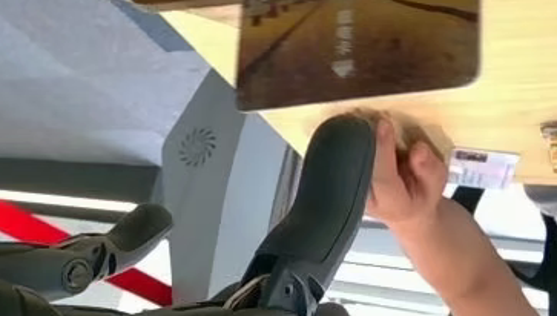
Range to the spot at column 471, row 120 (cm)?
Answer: 51.6 cm.
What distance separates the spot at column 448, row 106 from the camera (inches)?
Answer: Close to 19.7 in.
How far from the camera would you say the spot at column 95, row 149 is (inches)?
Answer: Around 128.1 in.
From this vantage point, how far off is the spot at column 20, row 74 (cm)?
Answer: 257.7 cm, roughly.
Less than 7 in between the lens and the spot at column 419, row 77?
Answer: yes
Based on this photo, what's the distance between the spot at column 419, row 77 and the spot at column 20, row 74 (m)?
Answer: Approximately 2.689 m.
